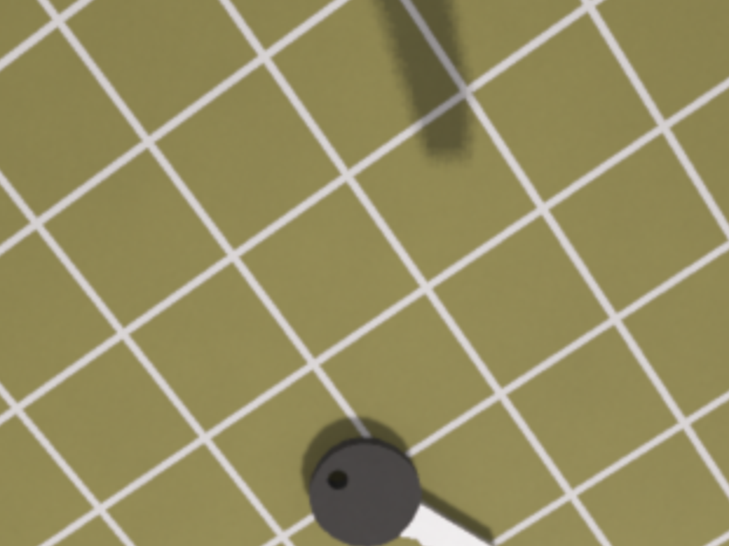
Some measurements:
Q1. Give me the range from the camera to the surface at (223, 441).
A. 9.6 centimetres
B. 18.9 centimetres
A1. B.

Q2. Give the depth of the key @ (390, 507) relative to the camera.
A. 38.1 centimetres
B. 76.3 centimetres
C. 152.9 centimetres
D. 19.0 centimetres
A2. D.

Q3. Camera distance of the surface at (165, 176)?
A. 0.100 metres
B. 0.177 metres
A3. B.

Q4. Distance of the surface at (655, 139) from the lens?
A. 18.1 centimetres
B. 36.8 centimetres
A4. A.

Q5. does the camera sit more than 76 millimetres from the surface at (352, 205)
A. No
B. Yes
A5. B.

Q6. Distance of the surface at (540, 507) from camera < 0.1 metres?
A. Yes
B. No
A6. B.

